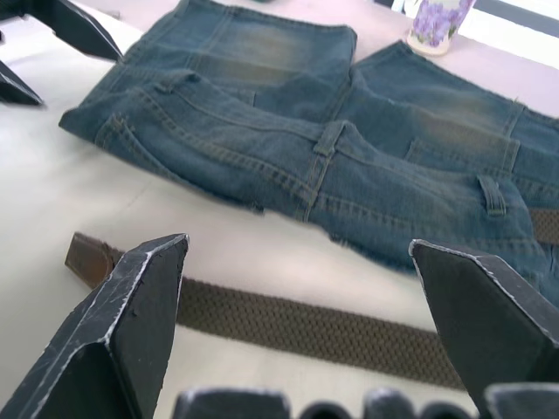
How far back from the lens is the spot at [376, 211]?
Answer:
The depth is 26.6 centimeters.
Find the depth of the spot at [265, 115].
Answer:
That's 33.6 centimeters.
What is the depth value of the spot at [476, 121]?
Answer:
37.6 centimeters or so.
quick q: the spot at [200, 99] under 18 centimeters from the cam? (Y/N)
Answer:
N.
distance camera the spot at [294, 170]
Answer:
The depth is 28.0 centimeters.
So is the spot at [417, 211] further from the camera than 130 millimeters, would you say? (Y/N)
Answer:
Y.
